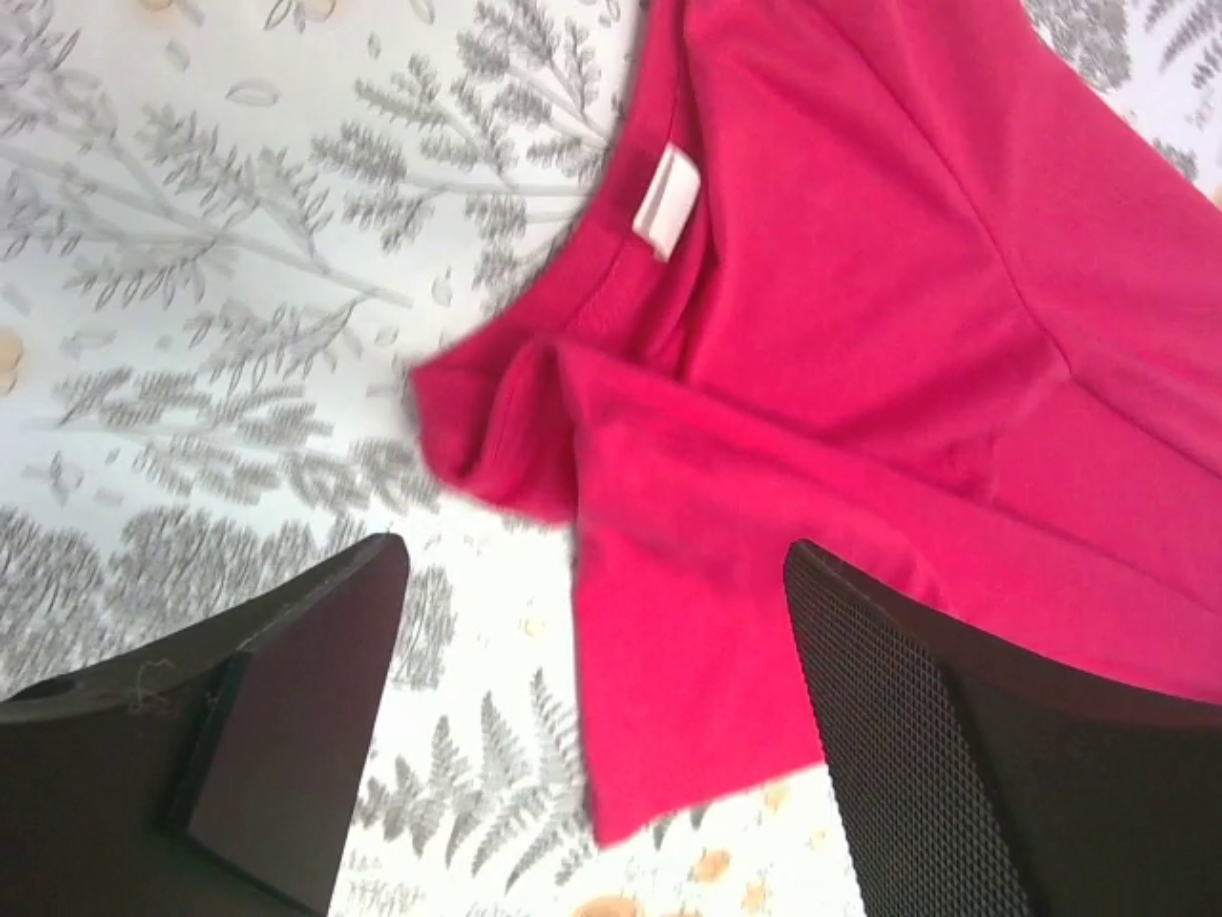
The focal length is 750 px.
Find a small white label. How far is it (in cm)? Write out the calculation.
Pixel: (663, 214)
Opposite edges: (650, 243), (688, 157)
Span in the image = √((688 - 650)² + (243 - 157)²) = 94 px
True span ≈ 2.7 cm
Depth = focal length × true span / span in the image = 750 × 2.7 / 94 = 21.5 cm
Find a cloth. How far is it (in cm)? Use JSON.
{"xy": [951, 381], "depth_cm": 28.9}
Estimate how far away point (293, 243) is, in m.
0.20
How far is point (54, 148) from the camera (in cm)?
18.1
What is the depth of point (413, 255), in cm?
21.7
